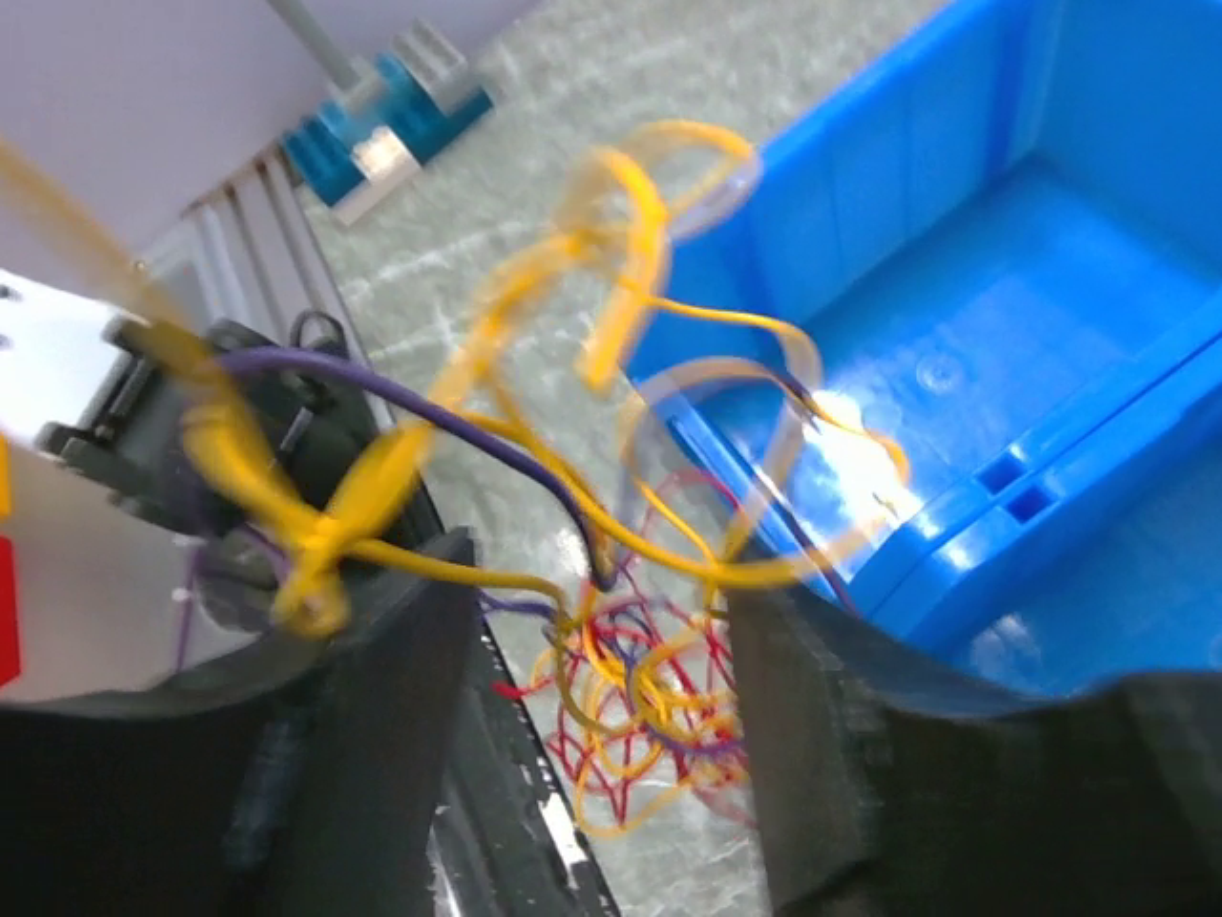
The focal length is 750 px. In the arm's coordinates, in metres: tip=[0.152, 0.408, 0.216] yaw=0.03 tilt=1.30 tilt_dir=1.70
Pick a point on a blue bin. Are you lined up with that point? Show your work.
Blue bin: at (986, 228)
Going straight down, the gripper lands at: (775, 673)
Gap right in the picture ≈ 0.115 m
Gap up in the picture ≈ 0.200 m
Picture right, in the arm's axes = (cos(yaw), sin(yaw)) = (cos(0.03), sin(0.03)) = (1.000, 0.030)
Picture up, in the arm's axes = (-sin(yaw), cos(yaw)) = (-0.030, 1.000)
Move = gap right × picture right + gap up × picture up = 0.115 × (1.000, 0.030) + 0.200 × (-0.030, 1.000) = (0.109, 0.203) m
Goal = tip + move = (0.152, 0.408) + (0.109, 0.203) = (0.261, 0.611) m
Length of the move = √(0.109² + 0.203²) = 0.230 m
Lined up (within 0.02 m)? 0.230 ≥ 0.02, so no
